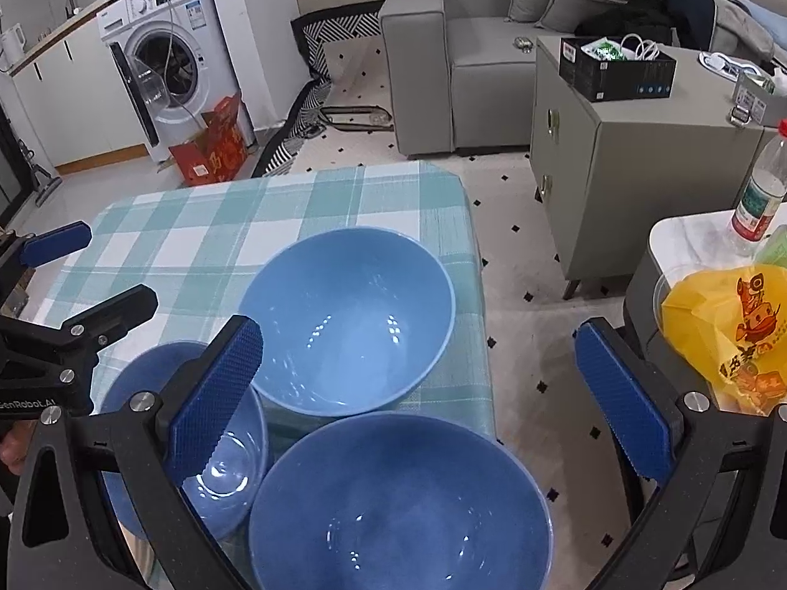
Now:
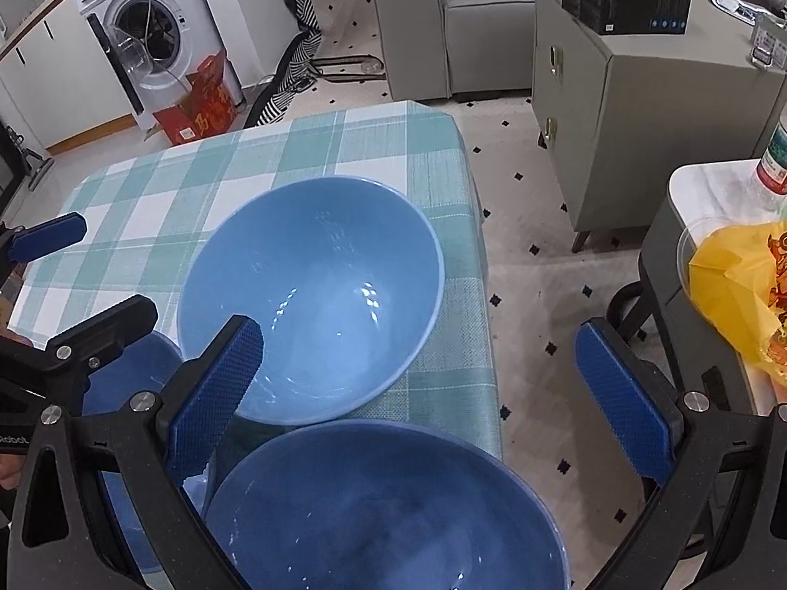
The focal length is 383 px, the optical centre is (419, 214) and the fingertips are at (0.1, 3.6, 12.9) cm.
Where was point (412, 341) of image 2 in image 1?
[426, 360]
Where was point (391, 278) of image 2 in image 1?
[408, 310]
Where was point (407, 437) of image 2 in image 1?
[428, 424]
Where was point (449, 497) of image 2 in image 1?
[455, 483]
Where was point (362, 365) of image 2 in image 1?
[381, 380]
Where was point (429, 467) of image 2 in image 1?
[440, 454]
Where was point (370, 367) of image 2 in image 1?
[388, 382]
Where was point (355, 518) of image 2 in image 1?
[373, 503]
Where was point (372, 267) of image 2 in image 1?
[392, 301]
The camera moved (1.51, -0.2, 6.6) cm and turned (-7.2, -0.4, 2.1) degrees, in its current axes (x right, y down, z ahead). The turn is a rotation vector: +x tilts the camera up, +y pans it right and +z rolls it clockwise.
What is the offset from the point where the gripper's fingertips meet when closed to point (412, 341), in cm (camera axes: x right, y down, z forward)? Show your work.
In image 1: (426, 360)
Lens distortion: too large to triangulate
Depth by eye ≈ 20.0 cm
Right of the camera ≈ -0.4 cm
Down from the camera ≈ 6.9 cm
From the fingertips = (right, down, depth) - fingertips = (-0.4, 6.9, 20.0) - (0.1, 3.6, 12.9) = (-0.5, 3.3, 7.1) cm
Between the fingers? no
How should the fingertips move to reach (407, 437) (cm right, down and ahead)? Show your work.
In image 1: (428, 424)
Lens distortion: large, but it has little effect on this depth
Corrected for the turn = (428, 424) rotated by (7.2, 0.4, -2.1) degrees = (436, 365)
Shift in y = 365 - 437 = -72 px
Pixels from centre = 365 - 214 = 151 px
Depth = (focal length × move down - pixels from centre × move ahead) / shift = (383 × (-0.2) - 151 × 6.6) / (-72) = (-76.6 - 996.6) / (-72) = -1073.2 / (-72) = 14.9 cm
Right of the camera ≈ -0.5 cm
Down from the camera ≈ 9.9 cm
From the fingertips = (right, down, depth) - fingertips = (-0.5, 9.9, 14.9) - (0.1, 3.6, 12.9) = (-0.6, 6.3, 2.0) cm
Between the fingers? no
